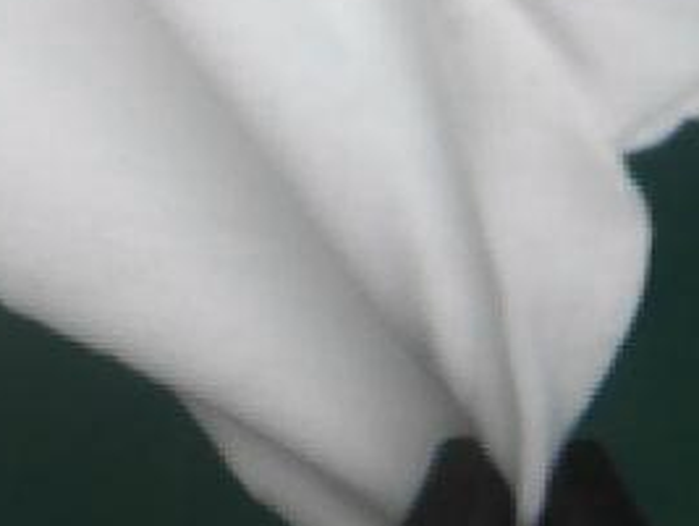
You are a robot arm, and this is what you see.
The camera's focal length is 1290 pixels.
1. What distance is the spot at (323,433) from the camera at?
Approximately 0.144 meters.
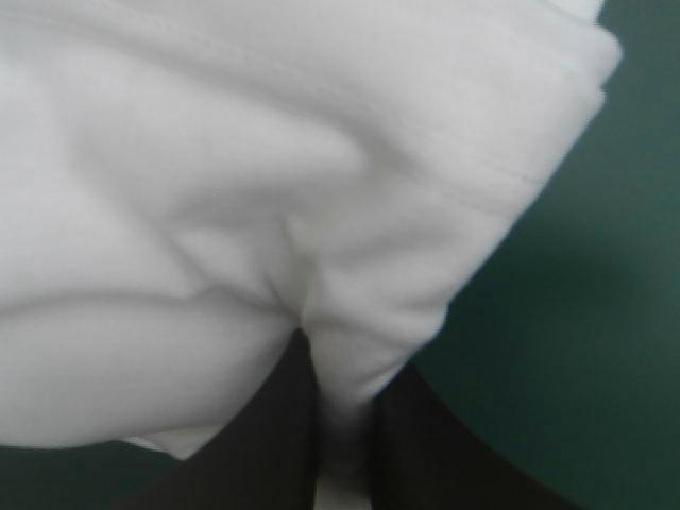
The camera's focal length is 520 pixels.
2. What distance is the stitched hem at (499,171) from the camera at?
Approximately 0.082 meters.
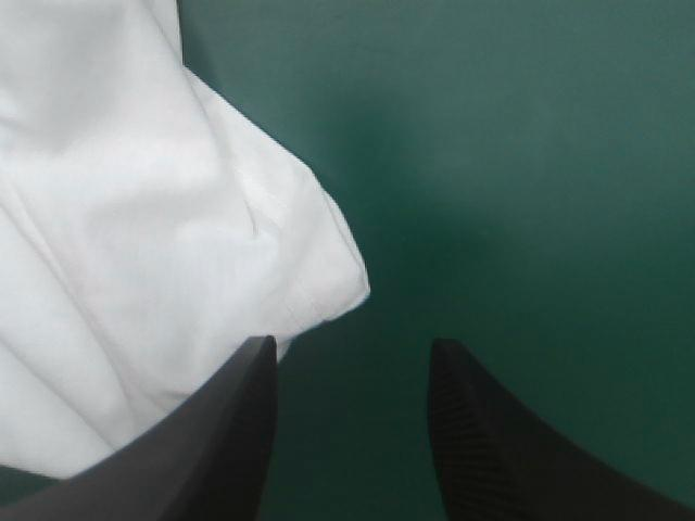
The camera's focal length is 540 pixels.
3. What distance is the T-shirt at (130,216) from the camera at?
Approximately 0.161 meters.
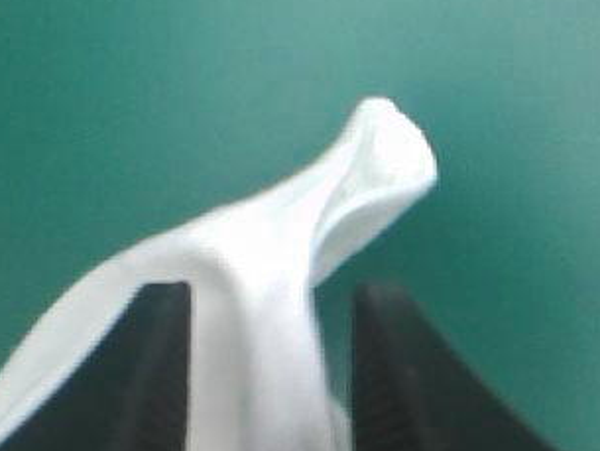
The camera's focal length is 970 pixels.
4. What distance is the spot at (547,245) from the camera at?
Approximately 0.205 meters.
